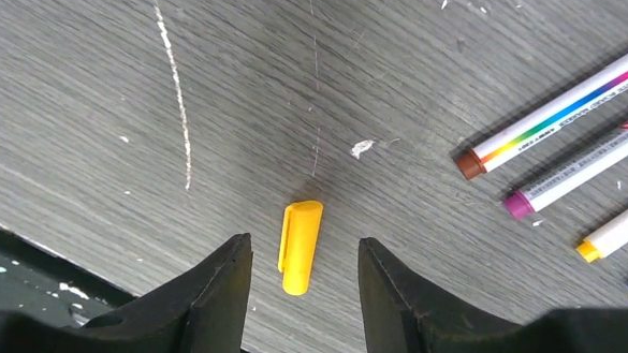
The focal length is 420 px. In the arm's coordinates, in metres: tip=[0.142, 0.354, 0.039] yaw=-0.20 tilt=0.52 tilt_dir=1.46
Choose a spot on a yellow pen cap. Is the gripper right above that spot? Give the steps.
Yellow pen cap: at (300, 226)
Spot straight below the gripper: (306, 223)
Offset right in the picture ≈ -0.003 m
Offset up in the picture ≈ -0.002 m
Picture right, in the arm's axes = (cos(yaw), sin(yaw)) = (cos(-0.20), sin(-0.20)) = (0.980, -0.199)
Picture up, in the arm's axes = (-sin(yaw), cos(yaw)) = (0.199, 0.980)
Move = offset right × picture right + offset up × picture up = -0.003 × (0.980, -0.199) + (-0.002) × (0.199, 0.980) = (-0.003, -0.001) m
Goal = tip + move = (0.142, 0.354) + (-0.003, -0.001) = (0.139, 0.353) m
Length of the move = √((-0.003)² + (-0.001)²) = 0.003 m
Lined up (within 0.02 m)? 0.003 < 0.02, so yes
